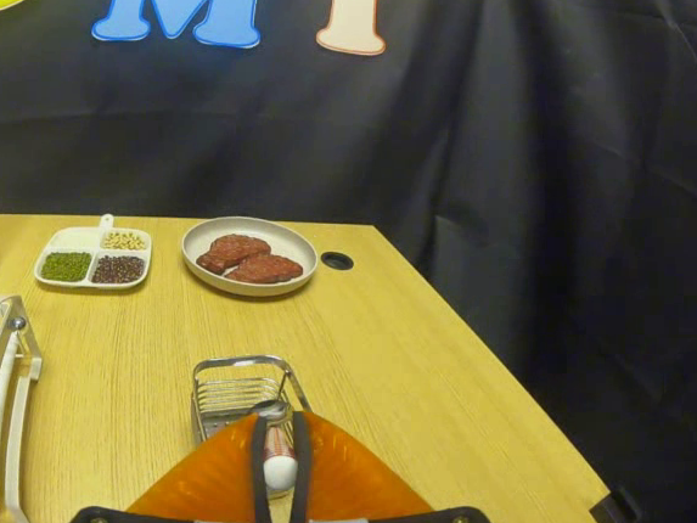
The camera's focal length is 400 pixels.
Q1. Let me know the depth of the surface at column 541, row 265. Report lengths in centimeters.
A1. About 86.8 centimeters.

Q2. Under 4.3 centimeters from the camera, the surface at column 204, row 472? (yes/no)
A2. No.

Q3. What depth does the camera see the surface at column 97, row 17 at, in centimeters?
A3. About 49.6 centimeters.

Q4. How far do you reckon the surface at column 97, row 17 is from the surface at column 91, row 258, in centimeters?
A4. About 54.1 centimeters.

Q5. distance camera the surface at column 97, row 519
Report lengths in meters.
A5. About 0.054 meters.

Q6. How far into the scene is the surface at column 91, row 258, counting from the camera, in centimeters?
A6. About 46.0 centimeters.

